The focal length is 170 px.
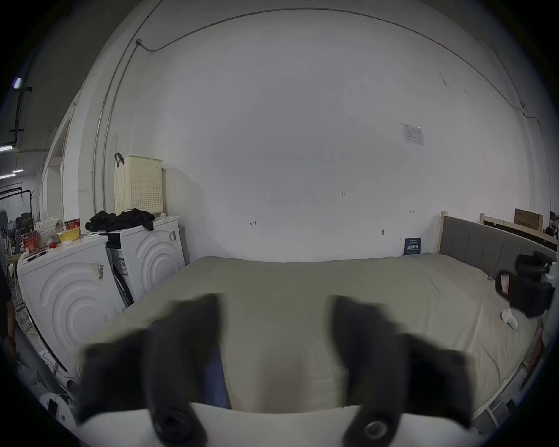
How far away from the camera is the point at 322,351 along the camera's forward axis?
399 millimetres

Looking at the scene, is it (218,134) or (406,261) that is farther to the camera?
(218,134)

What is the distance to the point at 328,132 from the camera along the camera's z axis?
3.459 ft

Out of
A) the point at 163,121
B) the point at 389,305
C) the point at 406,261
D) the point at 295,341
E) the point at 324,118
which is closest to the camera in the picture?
the point at 295,341

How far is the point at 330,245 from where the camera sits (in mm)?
1176

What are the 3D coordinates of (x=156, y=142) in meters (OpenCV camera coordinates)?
(-1.173, -0.786, 1.210)

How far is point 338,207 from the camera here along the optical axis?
3.707 feet

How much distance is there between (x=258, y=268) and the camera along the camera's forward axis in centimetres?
103.2

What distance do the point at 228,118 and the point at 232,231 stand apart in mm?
897

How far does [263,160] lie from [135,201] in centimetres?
97.8

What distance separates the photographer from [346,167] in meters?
1.081

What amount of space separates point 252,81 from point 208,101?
40.5cm

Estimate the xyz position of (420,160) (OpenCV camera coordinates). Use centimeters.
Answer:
(113.7, -51.1, 98.0)

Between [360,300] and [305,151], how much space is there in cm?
97.2

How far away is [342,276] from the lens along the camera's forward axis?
0.870 meters

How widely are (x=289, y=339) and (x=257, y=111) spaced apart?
1379 millimetres

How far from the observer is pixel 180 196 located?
126.3 centimetres

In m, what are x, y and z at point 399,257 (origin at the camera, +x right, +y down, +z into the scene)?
(0.895, 0.249, 1.036)

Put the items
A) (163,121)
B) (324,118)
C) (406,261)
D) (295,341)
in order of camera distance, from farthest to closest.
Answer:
(163,121)
(324,118)
(406,261)
(295,341)

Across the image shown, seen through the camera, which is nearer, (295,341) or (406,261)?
(295,341)

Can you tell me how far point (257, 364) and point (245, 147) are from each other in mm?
1244

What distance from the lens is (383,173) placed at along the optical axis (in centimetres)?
105.0

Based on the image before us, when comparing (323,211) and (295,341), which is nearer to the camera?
(295,341)
